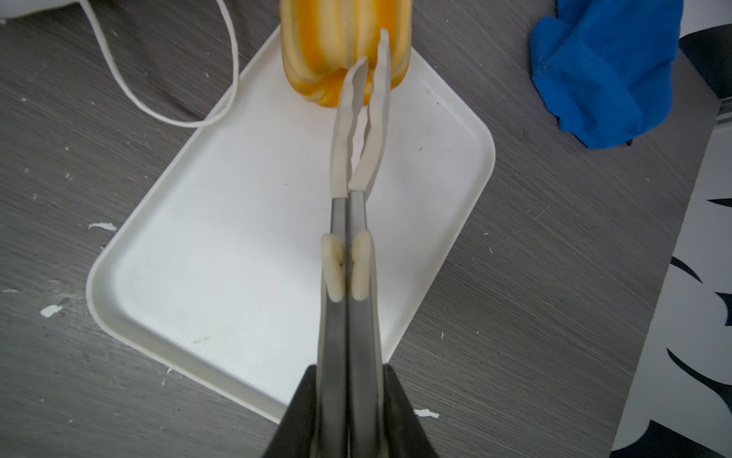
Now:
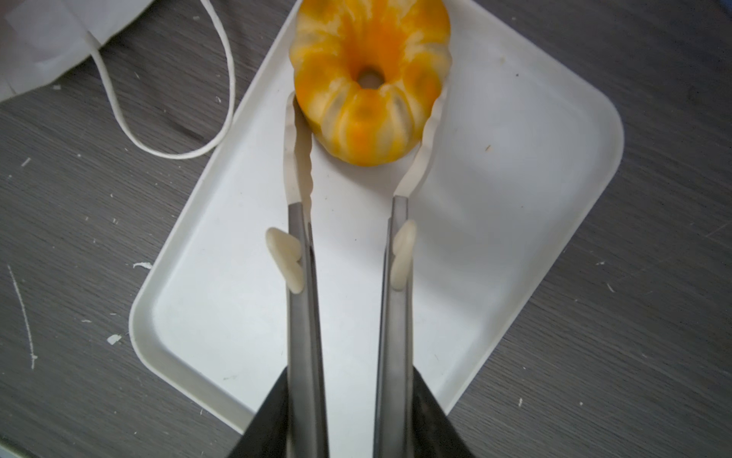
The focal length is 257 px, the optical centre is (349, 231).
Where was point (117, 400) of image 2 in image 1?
[47, 384]
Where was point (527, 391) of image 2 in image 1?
[446, 326]
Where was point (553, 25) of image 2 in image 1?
[457, 77]
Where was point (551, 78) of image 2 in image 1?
[457, 109]
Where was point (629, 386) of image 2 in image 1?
[502, 316]
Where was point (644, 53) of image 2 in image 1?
[501, 106]
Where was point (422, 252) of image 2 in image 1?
[378, 221]
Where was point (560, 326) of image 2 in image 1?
[465, 277]
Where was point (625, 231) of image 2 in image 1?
[497, 213]
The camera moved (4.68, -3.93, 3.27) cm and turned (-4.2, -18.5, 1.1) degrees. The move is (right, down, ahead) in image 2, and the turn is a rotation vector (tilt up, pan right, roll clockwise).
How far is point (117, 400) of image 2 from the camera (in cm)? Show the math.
In image 1: (47, 384)
Lens distortion: small, but non-square pixels can throw off triangulation
Depth ≈ 20.2 cm
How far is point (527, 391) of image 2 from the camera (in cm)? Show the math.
In image 1: (446, 326)
Lens distortion: small, but non-square pixels can throw off triangulation
Depth ≈ 18.5 cm
